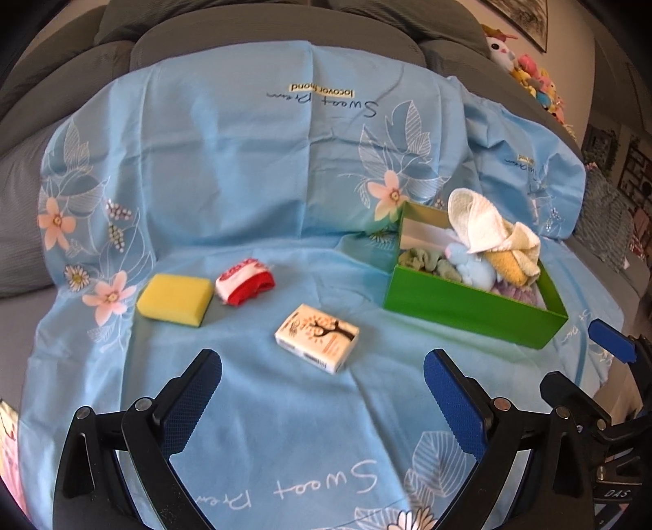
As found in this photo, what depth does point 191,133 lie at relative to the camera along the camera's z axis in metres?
0.279

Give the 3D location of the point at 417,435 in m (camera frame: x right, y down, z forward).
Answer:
(0.088, 0.147, 0.191)

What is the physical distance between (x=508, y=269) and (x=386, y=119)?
0.948 feet

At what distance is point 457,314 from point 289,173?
11.50 inches

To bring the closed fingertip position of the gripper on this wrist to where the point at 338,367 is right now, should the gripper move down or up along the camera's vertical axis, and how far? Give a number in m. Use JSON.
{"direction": "down", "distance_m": 0.055}

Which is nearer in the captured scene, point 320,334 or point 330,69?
point 320,334

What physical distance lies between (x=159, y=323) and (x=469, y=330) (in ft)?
1.318

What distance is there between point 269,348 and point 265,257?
0.150 metres

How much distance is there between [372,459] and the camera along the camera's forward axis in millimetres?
176

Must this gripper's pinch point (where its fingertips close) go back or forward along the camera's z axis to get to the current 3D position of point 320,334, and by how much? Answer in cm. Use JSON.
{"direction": "forward", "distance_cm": 11.9}

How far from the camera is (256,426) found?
0.196m

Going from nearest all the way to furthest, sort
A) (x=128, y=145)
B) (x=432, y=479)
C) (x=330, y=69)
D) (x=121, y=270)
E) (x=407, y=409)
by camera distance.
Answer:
1. (x=432, y=479)
2. (x=407, y=409)
3. (x=128, y=145)
4. (x=330, y=69)
5. (x=121, y=270)

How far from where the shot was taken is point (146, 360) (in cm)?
22.8

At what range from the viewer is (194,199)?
326 millimetres

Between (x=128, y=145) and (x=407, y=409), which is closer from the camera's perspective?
(x=407, y=409)

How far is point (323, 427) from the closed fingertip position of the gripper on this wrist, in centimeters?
12.2

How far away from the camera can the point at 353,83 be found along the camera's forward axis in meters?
0.308

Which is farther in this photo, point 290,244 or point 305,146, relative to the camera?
point 290,244

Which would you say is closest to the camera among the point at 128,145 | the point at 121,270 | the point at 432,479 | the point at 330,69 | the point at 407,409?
the point at 432,479

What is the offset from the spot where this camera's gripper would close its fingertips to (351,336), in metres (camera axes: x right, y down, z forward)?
(0.029, 0.024, 0.119)

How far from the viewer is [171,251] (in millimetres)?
363

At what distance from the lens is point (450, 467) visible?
161 millimetres

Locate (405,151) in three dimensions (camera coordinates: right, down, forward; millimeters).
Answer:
(137, -212, 366)

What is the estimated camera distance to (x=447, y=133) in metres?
0.362

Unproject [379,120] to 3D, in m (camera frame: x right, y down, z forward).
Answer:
(0.088, -0.250, 0.334)

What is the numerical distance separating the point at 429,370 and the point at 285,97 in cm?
37.3

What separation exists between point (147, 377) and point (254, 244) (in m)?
0.255
